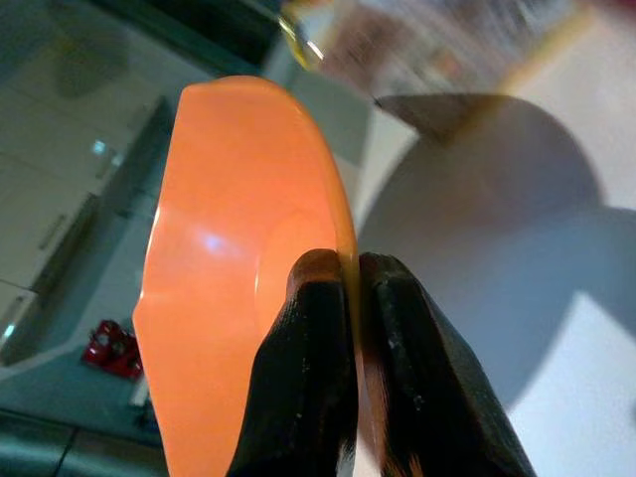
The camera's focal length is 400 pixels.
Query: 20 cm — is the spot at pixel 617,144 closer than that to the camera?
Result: yes
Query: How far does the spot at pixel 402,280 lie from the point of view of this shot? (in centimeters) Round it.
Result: Approximately 8 cm.
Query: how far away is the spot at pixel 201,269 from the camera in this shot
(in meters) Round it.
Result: Its depth is about 0.24 m.
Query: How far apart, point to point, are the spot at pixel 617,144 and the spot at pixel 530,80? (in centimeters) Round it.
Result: ~8 cm
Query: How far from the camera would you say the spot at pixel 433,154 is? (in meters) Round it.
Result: Estimated at 0.29 m.
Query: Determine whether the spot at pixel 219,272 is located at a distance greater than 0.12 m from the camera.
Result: yes
